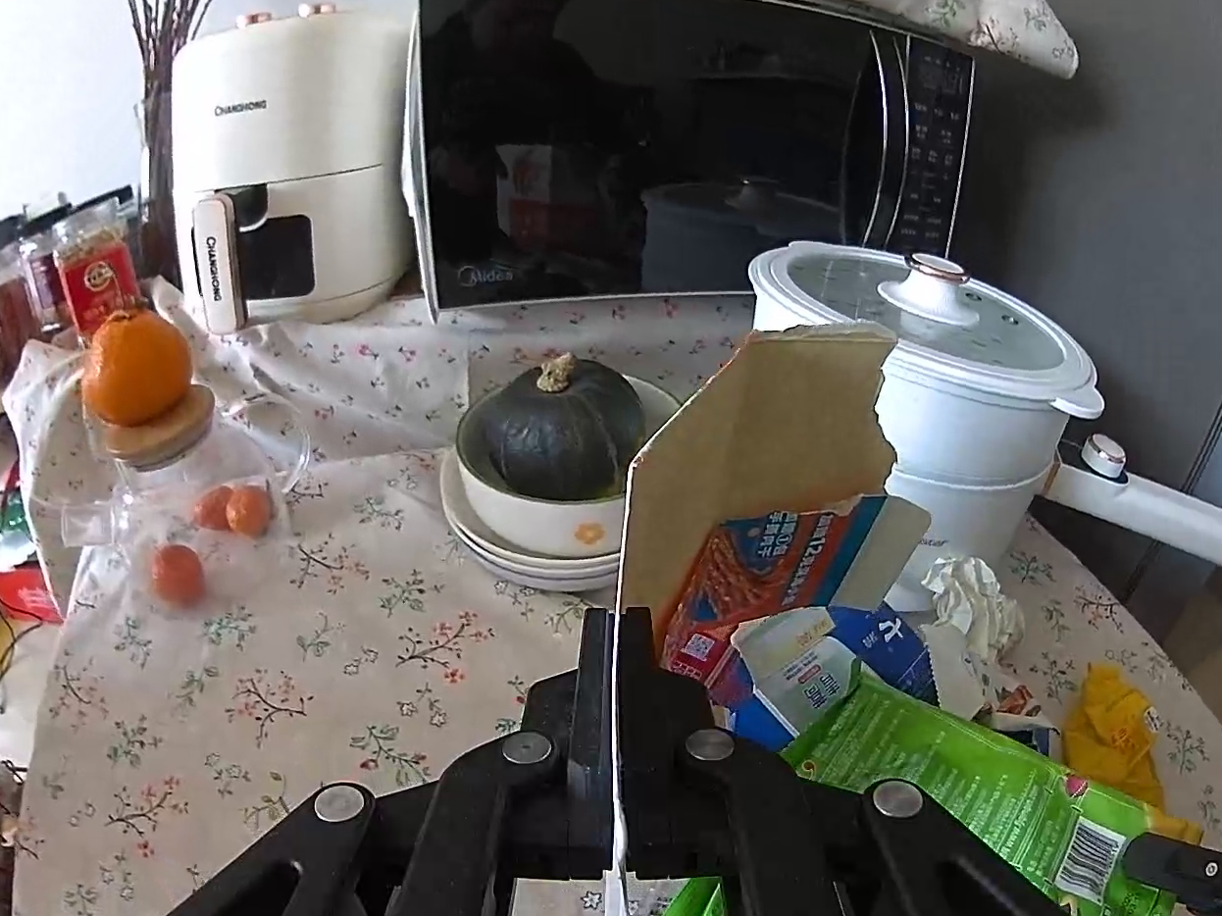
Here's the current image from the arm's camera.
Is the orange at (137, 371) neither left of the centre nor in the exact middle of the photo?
No.
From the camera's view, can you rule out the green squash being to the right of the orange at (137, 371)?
No.
